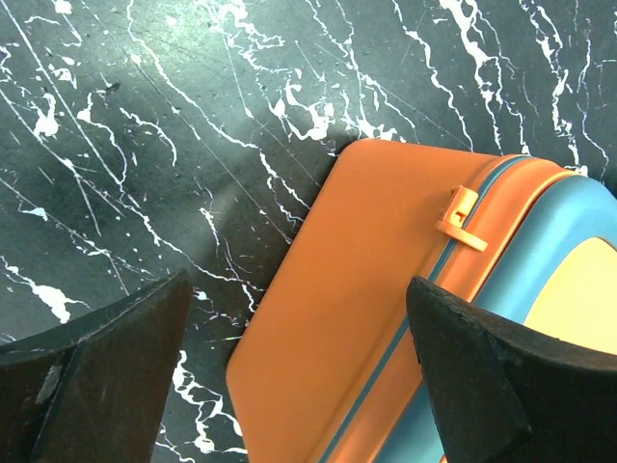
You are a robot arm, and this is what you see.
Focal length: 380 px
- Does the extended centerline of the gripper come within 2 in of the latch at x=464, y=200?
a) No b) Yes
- a
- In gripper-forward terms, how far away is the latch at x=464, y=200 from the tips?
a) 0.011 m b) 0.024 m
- b
